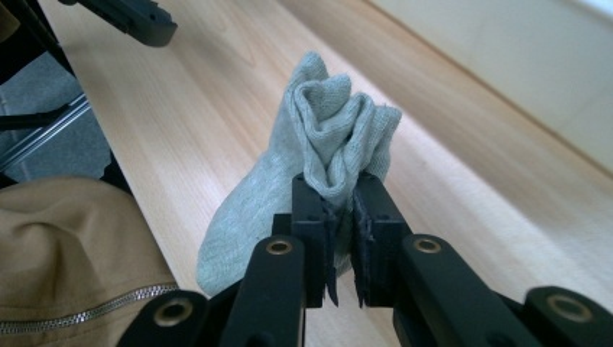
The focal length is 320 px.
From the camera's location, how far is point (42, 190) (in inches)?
9.40

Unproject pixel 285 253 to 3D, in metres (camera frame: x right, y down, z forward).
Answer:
(-0.004, 0.016, 0.063)

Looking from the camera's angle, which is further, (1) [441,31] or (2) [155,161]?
(2) [155,161]

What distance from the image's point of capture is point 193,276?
190 millimetres

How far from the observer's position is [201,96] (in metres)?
0.235

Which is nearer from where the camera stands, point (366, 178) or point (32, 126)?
point (366, 178)

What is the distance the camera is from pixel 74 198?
0.746 feet

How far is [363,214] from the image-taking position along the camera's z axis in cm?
7.7

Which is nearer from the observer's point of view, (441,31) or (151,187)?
(441,31)

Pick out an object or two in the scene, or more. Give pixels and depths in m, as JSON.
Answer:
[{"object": "knit", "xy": [328, 136], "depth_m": 0.089}]

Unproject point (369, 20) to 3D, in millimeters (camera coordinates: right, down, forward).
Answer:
(45, -107, 220)

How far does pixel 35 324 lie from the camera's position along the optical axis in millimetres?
193

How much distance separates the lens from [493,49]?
0.156m

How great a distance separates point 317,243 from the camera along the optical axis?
0.070m

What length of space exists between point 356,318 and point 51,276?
0.195m

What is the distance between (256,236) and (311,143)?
0.034 m

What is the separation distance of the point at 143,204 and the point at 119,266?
4.3 centimetres

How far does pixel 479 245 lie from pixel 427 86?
9.8cm
